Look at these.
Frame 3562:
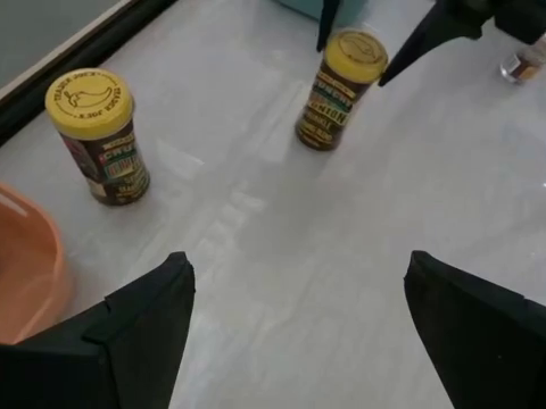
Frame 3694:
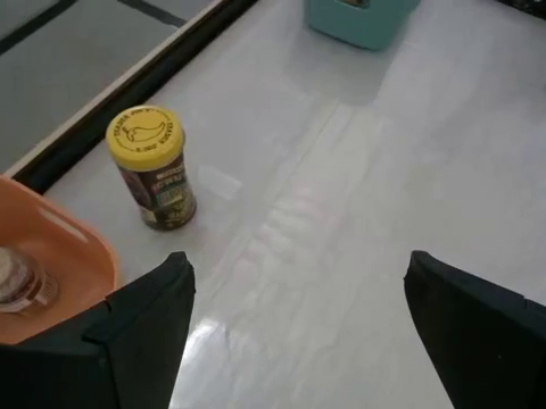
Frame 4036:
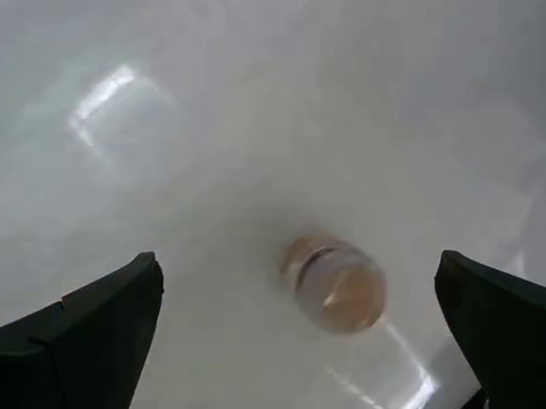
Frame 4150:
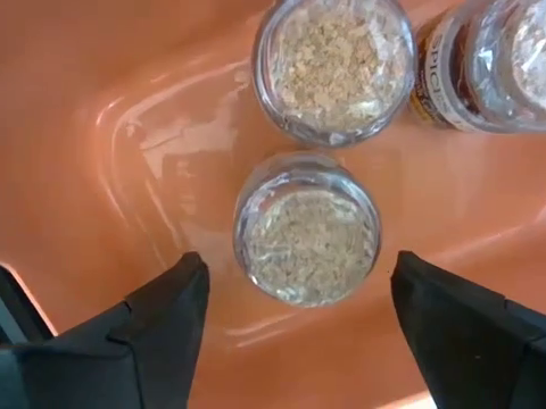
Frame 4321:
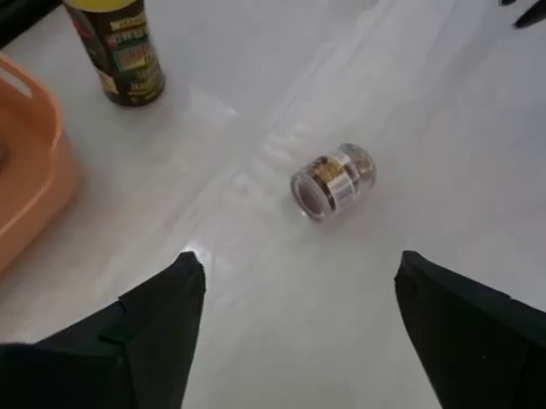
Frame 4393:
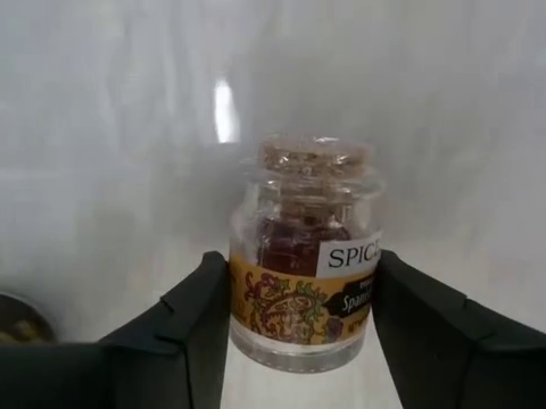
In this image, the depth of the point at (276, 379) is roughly 5 inches.
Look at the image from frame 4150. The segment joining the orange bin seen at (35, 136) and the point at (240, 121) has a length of 3 inches.
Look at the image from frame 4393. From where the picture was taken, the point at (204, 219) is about 5 inches away.
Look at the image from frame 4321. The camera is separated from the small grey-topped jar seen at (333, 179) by 10 inches.
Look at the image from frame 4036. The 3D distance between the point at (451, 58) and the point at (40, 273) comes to 10 inches.
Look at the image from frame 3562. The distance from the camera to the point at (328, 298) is 12 inches.
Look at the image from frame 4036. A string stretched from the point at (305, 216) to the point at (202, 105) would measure 3 inches.
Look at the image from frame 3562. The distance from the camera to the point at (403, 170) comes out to 15 inches.
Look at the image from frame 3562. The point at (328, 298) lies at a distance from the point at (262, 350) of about 3 inches.
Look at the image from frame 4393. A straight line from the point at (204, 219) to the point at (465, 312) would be 3 inches long.
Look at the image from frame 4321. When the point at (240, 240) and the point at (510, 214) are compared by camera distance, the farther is the point at (510, 214).
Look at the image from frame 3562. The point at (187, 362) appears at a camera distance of 11 inches.
